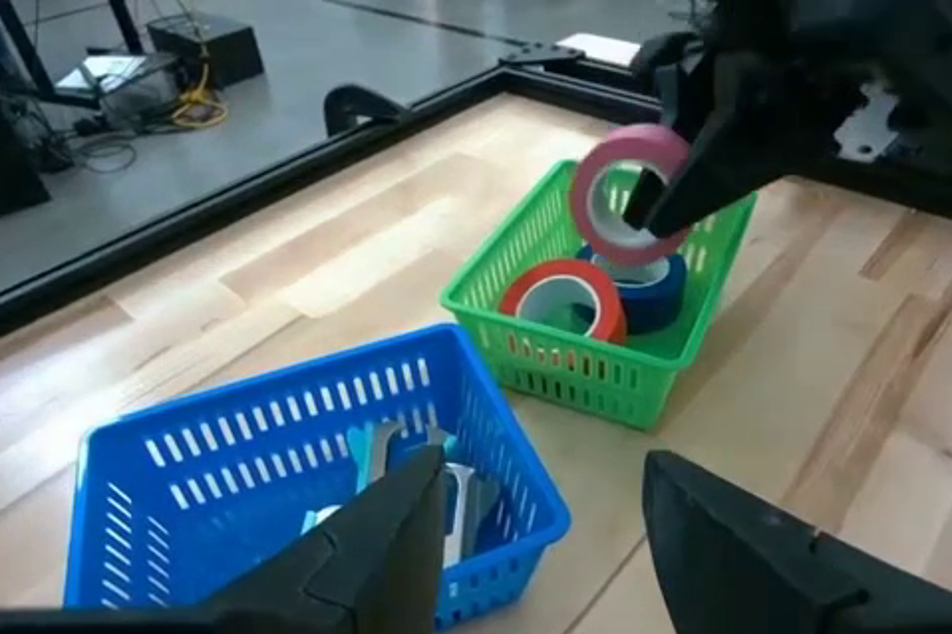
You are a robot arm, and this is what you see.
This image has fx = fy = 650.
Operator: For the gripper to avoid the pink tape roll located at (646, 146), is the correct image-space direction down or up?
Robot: down
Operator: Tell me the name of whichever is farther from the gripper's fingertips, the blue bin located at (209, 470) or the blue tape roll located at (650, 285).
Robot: the blue tape roll
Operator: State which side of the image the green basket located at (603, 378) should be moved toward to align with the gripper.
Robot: left
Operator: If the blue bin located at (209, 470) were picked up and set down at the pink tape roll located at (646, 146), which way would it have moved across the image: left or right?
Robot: right
